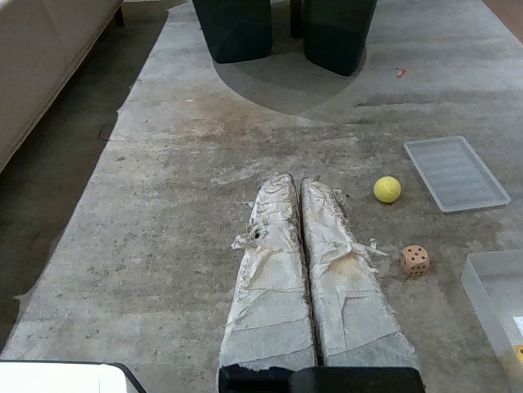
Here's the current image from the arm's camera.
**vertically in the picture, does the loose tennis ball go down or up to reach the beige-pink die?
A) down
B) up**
A)

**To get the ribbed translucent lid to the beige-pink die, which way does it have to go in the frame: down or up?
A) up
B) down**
B)

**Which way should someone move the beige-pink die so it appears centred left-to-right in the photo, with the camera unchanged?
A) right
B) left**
B)

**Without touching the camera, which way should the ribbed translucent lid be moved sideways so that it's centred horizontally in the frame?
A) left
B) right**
A)

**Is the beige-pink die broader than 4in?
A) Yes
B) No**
B)

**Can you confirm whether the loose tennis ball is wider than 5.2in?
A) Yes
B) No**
B)

